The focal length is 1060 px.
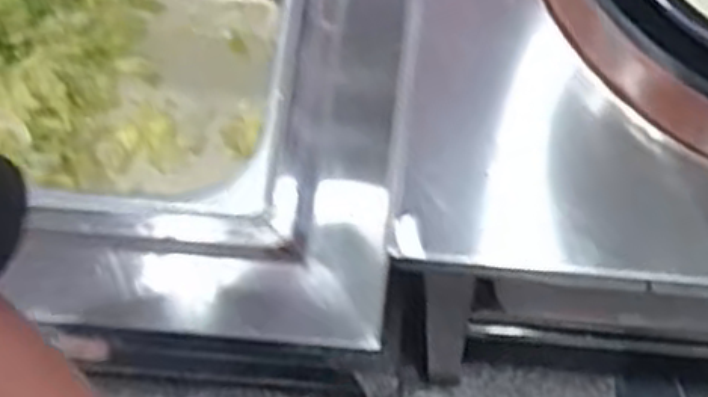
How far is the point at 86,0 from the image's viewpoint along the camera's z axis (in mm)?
893

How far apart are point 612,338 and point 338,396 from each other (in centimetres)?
52.6

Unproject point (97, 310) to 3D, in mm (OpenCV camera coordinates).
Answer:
(-156, 69, 664)

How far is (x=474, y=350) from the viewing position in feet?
4.631

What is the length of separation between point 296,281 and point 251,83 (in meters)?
0.250

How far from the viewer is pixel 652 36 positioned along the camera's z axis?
62.3 cm

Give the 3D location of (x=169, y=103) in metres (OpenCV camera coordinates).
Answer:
(-0.146, -0.076, 0.867)

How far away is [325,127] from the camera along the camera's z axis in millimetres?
702

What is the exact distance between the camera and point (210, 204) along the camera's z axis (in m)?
0.690

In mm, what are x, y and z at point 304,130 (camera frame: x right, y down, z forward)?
(-32, -44, 704)

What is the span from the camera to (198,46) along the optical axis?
2.890 feet

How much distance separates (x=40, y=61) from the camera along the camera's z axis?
0.869 metres

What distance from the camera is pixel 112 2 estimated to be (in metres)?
0.895

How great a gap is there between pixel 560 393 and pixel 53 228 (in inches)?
33.95

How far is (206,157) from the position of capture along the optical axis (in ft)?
2.819

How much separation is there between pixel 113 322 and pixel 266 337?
0.095m
